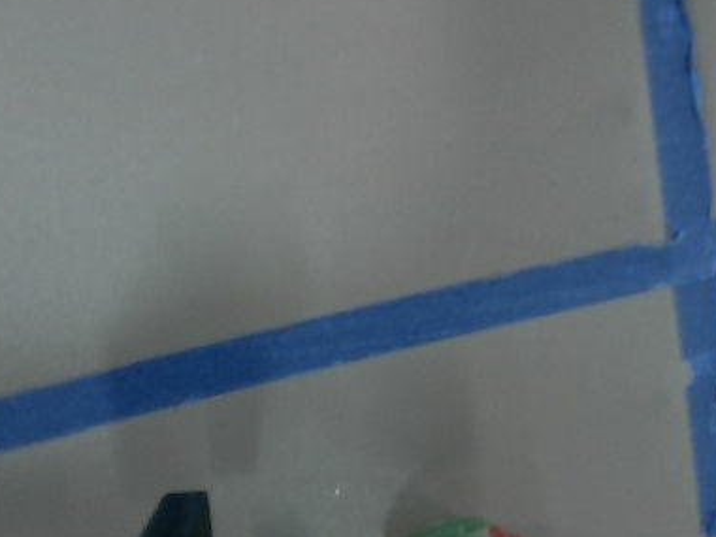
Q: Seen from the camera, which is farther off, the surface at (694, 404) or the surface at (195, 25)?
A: the surface at (694, 404)
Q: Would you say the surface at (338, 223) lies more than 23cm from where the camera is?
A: no
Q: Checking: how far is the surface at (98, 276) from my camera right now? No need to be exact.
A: 15cm
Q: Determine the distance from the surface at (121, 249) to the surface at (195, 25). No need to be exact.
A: 4cm
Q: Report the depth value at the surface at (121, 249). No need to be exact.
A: 15cm
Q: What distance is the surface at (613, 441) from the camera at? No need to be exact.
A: 17cm
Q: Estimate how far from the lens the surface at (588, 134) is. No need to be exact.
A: 16cm
